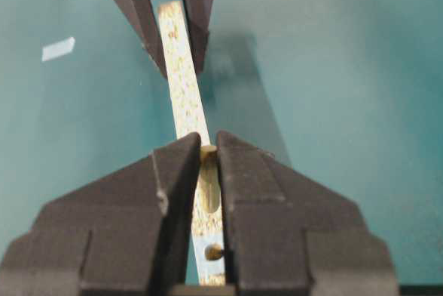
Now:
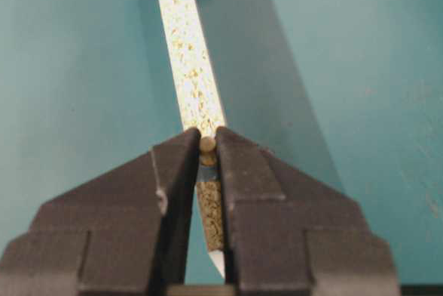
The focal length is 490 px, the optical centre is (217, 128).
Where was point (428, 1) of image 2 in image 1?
[414, 158]
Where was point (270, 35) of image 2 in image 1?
hidden
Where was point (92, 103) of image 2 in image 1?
hidden
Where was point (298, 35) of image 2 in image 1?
hidden
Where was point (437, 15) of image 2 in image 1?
[423, 170]
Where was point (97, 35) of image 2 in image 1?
hidden
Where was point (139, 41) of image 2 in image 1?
hidden
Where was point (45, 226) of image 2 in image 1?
on the gripper
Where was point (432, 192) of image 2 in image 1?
out of view
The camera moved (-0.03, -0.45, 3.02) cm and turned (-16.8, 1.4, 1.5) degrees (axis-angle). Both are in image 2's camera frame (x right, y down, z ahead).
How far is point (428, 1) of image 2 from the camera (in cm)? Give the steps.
In image 1: (414, 158)
Lens distortion: small
Corrected for the turn = (414, 158) rotated by (16.8, -1.4, -1.5) degrees = (404, 7)
Disparity in x = 404 - 428 = -24 px
Pixels from centre = 404 - 217 = 187 px
Depth = (focal length × move right - pixels from centre × move ahead) / disparity = (490 × (-0.03) - 187 × 3.02) / (-24) = (-14.7 - 564.74) / (-24) = -579.44 / (-24) = 24.1 cm
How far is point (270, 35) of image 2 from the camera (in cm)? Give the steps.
In image 1: hidden, so can't triangulate
Estimated depth ≈ 24.8 cm
